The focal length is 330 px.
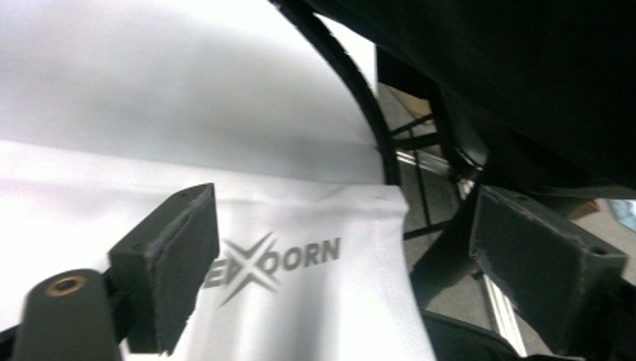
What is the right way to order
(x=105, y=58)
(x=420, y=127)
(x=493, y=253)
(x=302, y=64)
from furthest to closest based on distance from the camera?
(x=420, y=127), (x=302, y=64), (x=105, y=58), (x=493, y=253)

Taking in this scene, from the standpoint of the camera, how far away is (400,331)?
5.62 inches

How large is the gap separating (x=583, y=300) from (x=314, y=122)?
15.6 centimetres

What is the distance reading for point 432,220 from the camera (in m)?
1.168

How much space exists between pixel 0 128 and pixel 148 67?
6.9 cm

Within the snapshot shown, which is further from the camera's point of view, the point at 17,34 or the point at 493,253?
the point at 17,34

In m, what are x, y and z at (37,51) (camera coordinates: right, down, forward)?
(-0.129, -0.059, 0.150)

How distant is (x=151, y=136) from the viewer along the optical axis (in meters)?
0.149

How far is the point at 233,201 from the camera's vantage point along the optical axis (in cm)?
14.7

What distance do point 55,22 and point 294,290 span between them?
0.176 meters

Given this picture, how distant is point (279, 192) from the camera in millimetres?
159

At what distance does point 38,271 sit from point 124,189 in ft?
0.126

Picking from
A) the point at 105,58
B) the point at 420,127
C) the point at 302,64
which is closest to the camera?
the point at 105,58

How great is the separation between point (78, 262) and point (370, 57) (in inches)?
9.55

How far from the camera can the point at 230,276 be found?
12.8cm

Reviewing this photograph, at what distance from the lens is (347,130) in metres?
0.209

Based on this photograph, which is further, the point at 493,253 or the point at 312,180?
the point at 312,180

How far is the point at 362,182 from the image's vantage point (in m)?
0.186

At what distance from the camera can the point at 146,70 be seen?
170 millimetres

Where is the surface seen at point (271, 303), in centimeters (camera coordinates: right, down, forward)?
(-1.8, 4.8, 12.8)

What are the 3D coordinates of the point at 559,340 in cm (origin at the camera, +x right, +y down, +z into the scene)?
(5.2, 3.5, 7.1)

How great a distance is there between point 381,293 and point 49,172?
143 millimetres

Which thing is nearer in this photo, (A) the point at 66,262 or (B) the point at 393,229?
(A) the point at 66,262
